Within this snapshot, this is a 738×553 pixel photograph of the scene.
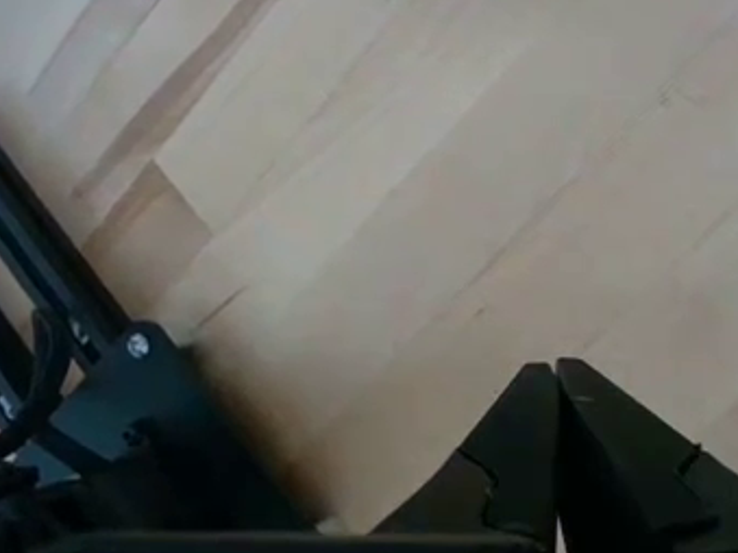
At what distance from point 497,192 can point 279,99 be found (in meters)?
0.102

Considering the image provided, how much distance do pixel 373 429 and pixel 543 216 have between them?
0.108m

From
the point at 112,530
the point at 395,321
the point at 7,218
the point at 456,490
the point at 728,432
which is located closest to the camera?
the point at 456,490

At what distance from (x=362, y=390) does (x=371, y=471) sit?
32mm

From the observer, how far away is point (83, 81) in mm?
345

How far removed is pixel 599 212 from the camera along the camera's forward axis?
0.241m

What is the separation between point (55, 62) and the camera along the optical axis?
352 mm

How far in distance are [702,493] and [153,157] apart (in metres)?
0.303

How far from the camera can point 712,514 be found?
5.8 cm

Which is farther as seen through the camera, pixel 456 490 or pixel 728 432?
pixel 728 432

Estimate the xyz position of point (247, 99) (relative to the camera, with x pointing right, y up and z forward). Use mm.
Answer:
(-50, 75, 306)

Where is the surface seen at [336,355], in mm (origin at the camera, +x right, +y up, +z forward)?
(-12, -32, 290)

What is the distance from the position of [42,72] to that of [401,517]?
0.354 meters

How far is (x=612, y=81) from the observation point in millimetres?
238

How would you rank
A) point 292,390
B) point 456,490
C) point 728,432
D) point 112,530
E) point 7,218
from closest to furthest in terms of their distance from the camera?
point 456,490, point 728,432, point 112,530, point 292,390, point 7,218

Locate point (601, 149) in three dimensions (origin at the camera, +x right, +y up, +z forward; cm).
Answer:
(8.2, 4.5, 24.0)

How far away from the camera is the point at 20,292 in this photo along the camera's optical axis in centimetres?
36.1

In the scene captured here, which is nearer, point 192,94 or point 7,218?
point 192,94

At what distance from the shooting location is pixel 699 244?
8.92 inches

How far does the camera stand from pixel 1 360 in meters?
0.350

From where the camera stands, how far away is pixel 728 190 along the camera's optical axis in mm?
222

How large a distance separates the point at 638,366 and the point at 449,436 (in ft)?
0.253

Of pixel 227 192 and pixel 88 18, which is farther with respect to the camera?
pixel 88 18
